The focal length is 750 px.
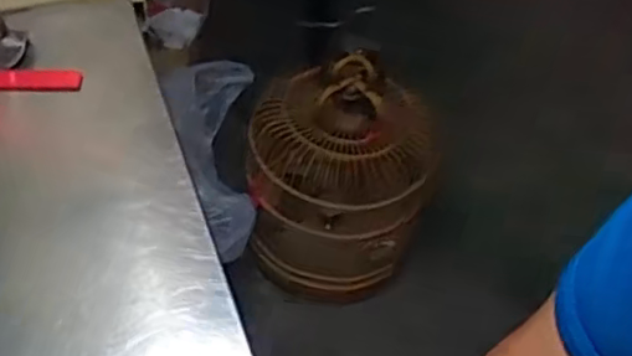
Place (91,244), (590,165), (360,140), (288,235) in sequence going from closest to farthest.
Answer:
1. (91,244)
2. (360,140)
3. (288,235)
4. (590,165)

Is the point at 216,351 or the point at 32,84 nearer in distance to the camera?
the point at 216,351

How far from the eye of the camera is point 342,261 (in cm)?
141.7

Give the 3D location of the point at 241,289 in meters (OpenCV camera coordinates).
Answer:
(-0.138, 0.207, 1.387)

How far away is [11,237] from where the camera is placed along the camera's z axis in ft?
1.873

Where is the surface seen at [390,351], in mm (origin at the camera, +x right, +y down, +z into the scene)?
(142, 330, 1416)

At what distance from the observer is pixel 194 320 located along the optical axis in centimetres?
53.4

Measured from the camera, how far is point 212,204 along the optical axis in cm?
108.7

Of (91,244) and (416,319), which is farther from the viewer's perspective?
(416,319)

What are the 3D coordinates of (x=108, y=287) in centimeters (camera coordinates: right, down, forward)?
(-15.1, 8.0, 54.9)

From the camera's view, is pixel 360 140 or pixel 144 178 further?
pixel 360 140

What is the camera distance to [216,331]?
528 mm

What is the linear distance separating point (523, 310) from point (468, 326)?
11.5 cm

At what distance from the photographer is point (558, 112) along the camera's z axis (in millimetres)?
1861

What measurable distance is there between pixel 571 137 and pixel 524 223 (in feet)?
1.686

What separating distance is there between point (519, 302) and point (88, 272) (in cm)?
105.2

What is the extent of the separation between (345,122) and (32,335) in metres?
0.826

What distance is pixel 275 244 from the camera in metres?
1.393

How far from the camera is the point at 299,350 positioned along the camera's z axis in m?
1.390

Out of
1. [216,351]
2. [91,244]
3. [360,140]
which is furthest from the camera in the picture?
[360,140]

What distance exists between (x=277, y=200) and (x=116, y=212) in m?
0.763

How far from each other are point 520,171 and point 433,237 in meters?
0.531

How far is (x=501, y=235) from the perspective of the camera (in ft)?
4.724
